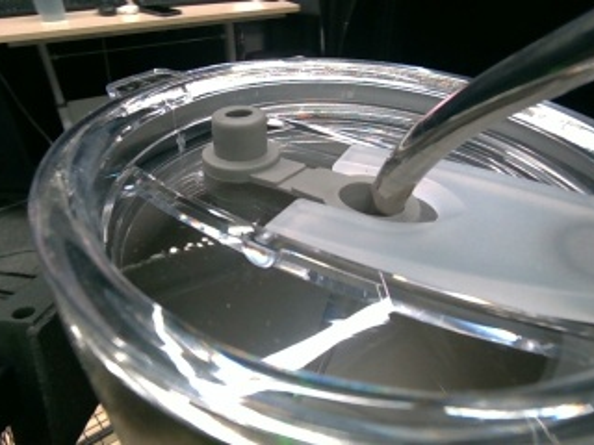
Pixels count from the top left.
Prompt: I'd like to know which is nearer the camera: the point at (84,102) or the point at (6,119). Use a full sentence.
Response: Comparing how far the point at (84,102) and the point at (6,119) are from the camera, the nearer is the point at (6,119).

Prompt: in the picture how much farther away the point at (84,93) is than the point at (114,28)
Use a full sentence.
Response: Along the optical axis, the point at (84,93) is offset behind the point at (114,28) by 1.4 ft.

Prompt: How far does the camera sit from the point at (99,49)? Use a full sentence.
Response: From the viewpoint of this photo, the point at (99,49) is 5.2 ft away.

Prompt: how far away is the point at (19,186) from the camera in this shot
Use a full sentence.
Response: The point at (19,186) is at a depth of 5.2 ft.

Prompt: Where along the depth axis is the point at (19,180), counting from the camera? Use a full sentence.
Response: The distance between the lens and the point at (19,180) is 5.1 ft.

